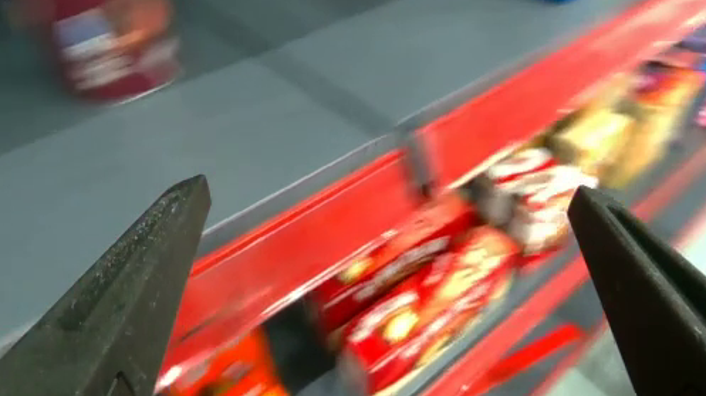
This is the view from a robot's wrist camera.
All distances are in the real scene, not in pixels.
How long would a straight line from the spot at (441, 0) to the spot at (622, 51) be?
0.135m
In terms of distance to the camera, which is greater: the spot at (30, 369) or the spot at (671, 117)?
the spot at (671, 117)
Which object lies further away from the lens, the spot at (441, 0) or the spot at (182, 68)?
the spot at (441, 0)
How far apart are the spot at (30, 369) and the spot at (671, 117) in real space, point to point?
0.866m
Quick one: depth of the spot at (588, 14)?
0.314m
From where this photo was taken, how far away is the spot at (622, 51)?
0.338m
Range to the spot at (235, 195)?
0.215m
